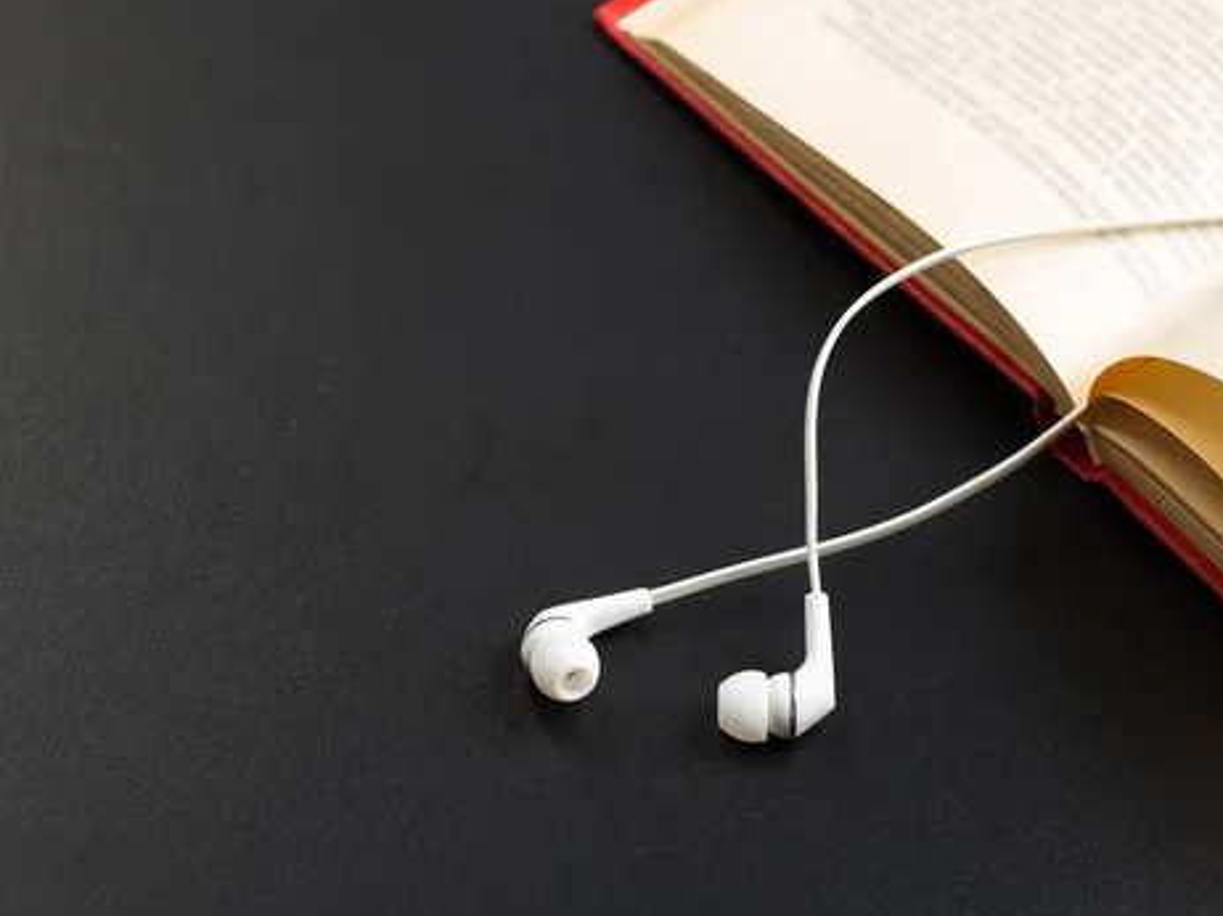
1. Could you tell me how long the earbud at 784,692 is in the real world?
~2.7 cm.
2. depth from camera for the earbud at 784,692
~49.2 cm.
